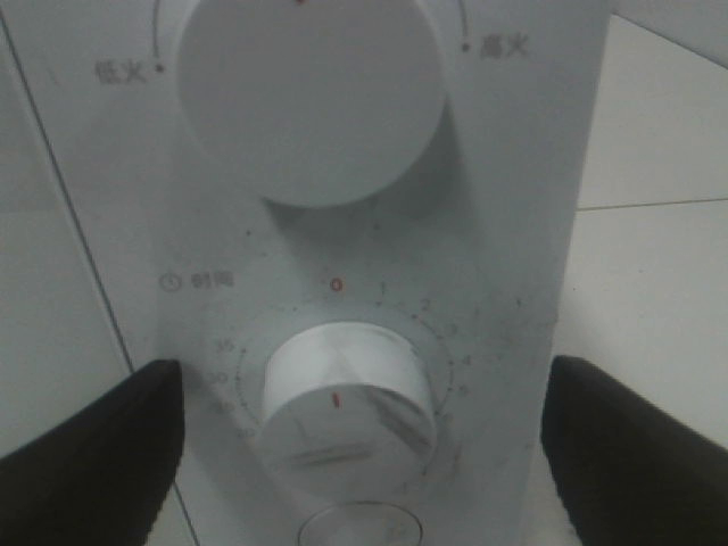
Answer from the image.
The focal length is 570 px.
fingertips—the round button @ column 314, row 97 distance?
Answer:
Around 2.7 in
